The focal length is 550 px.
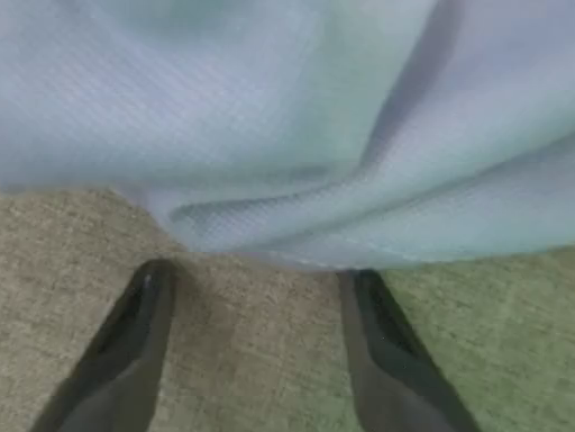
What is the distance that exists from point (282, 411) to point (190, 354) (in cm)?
2.0

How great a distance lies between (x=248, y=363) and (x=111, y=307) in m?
0.03

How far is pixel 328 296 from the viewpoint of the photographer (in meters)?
0.10

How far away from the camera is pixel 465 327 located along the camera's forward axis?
4.01 inches

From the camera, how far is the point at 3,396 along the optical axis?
0.340 ft

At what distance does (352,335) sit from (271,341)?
0.60 inches

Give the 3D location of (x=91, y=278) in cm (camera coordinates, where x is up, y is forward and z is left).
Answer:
(-1.2, 10.2, 3.7)

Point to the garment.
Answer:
[327, 28]

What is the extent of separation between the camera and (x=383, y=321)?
0.11 metres

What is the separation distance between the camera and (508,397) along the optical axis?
102 millimetres

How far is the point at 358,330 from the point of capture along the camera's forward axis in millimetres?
103

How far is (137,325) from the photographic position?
10.9cm

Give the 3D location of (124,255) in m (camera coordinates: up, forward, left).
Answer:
(-0.007, 0.102, 0.030)

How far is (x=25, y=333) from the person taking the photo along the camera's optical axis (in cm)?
10.3
